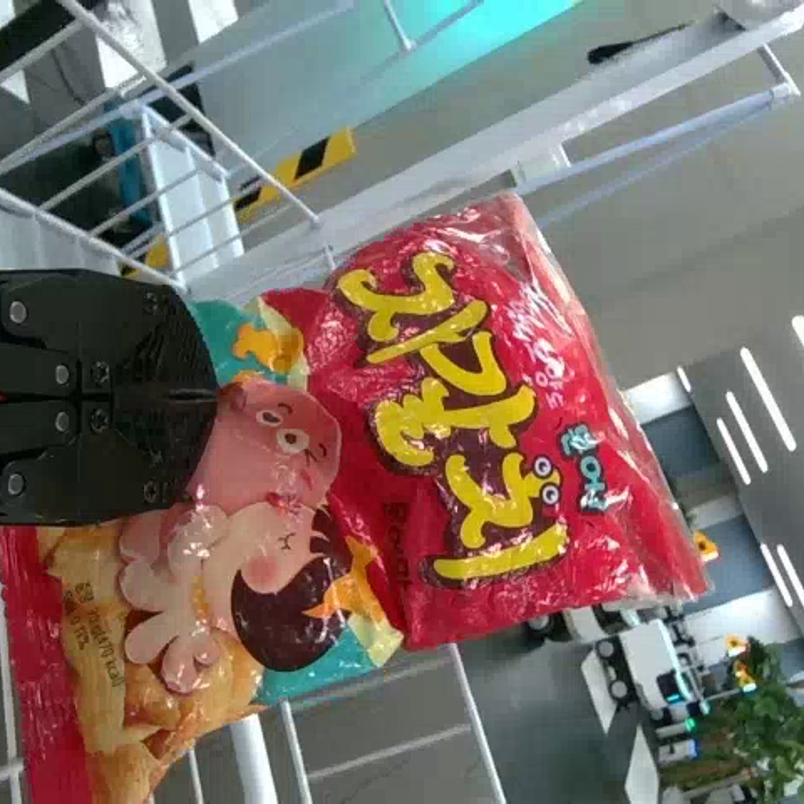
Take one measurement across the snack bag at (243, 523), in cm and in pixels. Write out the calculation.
Physical size ≈ 19.6 cm
Edges: (7, 611), (614, 387)
Size in the image = sqrt((614 - 7)^2 + (611 - 387)^2) = 647 px
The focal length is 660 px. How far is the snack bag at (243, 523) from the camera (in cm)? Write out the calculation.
Depth = focal length * physical size / size in the image = 660 * 19.6 / 647 = 20.0 cm
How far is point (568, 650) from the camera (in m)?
5.389
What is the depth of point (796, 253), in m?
1.411
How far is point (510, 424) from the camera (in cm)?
21.3
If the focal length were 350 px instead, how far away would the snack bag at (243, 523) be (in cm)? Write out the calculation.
Depth = focal length * physical size / size in the image = 350 * 19.6 / 647 = 10.6 cm
